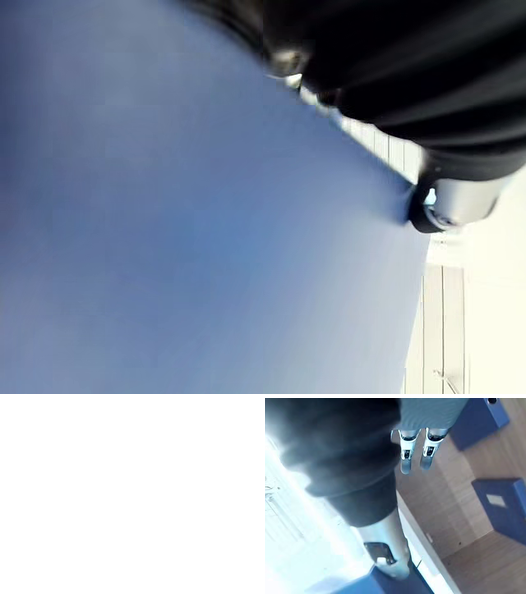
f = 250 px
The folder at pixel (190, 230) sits 0.095 m from the camera.
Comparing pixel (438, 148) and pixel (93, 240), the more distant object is pixel (438, 148).
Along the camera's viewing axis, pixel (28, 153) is 0.065 m out.
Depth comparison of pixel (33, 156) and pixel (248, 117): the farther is pixel (248, 117).
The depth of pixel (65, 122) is 0.069 m.
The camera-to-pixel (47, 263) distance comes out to 0.094 m.
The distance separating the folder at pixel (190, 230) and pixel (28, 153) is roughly 0.050 m.
